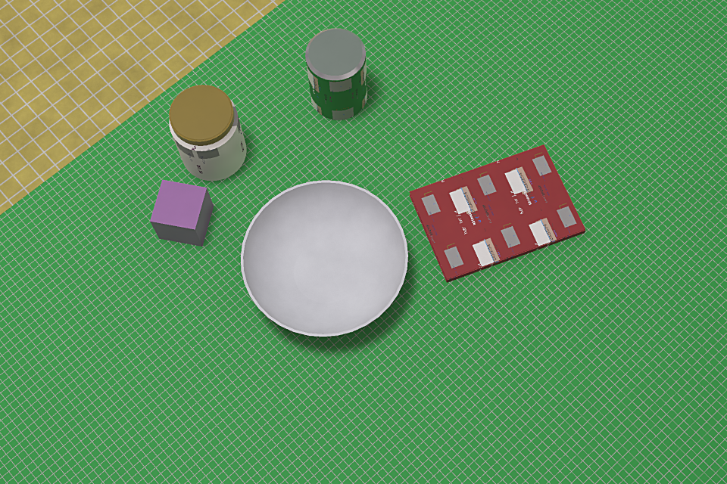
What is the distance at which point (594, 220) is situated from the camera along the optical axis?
134.6 cm

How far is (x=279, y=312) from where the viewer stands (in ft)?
4.21

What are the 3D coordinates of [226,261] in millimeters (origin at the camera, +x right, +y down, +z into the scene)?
(-170, 24, 1337)

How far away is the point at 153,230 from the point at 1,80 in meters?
1.05

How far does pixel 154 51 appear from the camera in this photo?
88.45 inches

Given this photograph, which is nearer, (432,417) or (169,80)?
(432,417)

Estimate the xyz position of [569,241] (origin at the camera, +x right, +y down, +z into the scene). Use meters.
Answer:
(0.254, 0.000, 1.337)

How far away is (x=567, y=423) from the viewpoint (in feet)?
4.11

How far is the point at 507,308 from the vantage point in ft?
4.29

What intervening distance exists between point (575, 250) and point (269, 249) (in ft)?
1.23

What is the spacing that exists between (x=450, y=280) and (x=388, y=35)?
0.36 meters

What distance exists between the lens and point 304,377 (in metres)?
1.28

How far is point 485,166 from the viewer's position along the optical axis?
1365mm

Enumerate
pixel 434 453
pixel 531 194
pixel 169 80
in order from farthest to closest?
pixel 169 80 > pixel 531 194 > pixel 434 453

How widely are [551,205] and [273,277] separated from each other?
356mm

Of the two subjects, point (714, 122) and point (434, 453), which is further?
point (714, 122)

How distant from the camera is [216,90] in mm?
1300

